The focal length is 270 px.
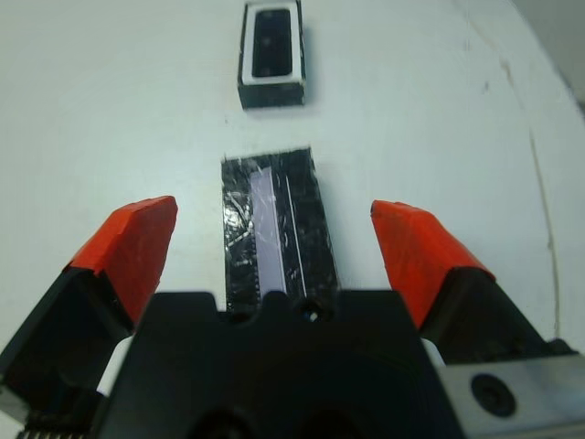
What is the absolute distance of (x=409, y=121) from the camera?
19.9 centimetres

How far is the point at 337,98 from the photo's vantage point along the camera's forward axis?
0.210m

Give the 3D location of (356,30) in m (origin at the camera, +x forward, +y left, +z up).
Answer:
(0.245, -0.073, 0.179)

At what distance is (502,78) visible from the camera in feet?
0.704

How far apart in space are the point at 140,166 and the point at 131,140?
0.086 feet

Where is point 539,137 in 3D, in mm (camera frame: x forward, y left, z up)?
(190, -187, 65)

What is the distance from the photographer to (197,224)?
0.560 feet

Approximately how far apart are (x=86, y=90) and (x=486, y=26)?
357 millimetres

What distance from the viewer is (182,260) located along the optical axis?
161 mm

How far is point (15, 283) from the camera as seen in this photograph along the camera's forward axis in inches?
6.24

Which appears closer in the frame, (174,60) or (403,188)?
(403,188)

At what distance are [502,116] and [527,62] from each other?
7.9 cm

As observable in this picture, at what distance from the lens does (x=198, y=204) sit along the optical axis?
17.7 centimetres

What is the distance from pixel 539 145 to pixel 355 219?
0.477 ft

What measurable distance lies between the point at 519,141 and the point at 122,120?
287mm

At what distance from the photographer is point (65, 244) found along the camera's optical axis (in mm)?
167

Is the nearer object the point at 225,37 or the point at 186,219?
the point at 186,219

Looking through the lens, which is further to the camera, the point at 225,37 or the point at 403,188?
the point at 225,37

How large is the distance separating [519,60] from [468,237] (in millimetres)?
185

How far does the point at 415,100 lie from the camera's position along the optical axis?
0.207 metres

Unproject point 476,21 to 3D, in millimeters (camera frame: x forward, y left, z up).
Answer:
(247, -187, 193)
